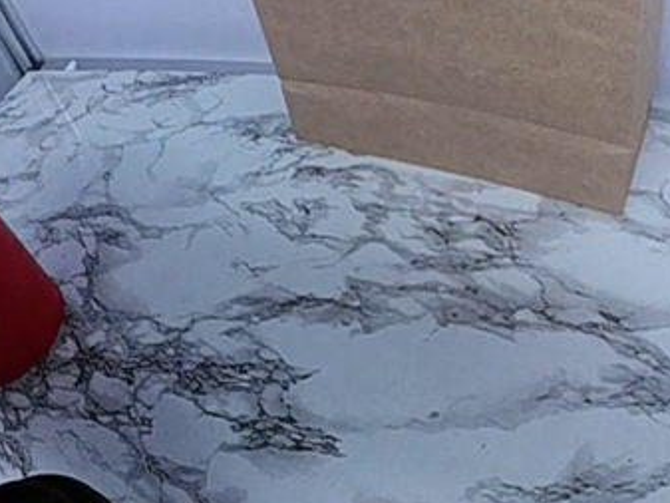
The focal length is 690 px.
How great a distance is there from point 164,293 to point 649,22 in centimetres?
36.1

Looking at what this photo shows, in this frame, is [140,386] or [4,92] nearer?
[140,386]

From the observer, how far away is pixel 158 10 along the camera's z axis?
67.1cm

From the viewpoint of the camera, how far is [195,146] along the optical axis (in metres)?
0.577

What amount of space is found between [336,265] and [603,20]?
0.230 meters

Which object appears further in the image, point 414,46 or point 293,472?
point 414,46

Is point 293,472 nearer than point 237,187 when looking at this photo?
Yes

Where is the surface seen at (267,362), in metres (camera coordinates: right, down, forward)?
(-0.042, 0.068, 0.418)

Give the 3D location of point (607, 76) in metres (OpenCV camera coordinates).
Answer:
(0.152, -0.100, 0.357)

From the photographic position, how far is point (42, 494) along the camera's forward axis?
0.250 metres

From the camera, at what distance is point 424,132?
1.548 ft

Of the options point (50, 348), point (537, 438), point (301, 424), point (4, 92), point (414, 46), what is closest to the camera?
point (537, 438)

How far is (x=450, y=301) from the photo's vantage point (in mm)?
420

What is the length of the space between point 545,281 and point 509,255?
0.101ft

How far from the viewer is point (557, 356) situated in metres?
0.379

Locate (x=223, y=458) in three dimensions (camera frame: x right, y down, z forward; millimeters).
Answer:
(-64, 119, 380)

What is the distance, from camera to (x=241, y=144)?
0.564 m

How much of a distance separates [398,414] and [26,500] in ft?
0.679

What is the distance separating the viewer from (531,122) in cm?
41.5

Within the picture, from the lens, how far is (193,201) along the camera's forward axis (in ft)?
1.742

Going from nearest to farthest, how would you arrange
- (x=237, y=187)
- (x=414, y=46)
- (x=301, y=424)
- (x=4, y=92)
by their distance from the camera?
(x=301, y=424) → (x=414, y=46) → (x=237, y=187) → (x=4, y=92)

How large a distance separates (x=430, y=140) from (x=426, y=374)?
0.172 meters

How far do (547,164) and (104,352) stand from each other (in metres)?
0.324
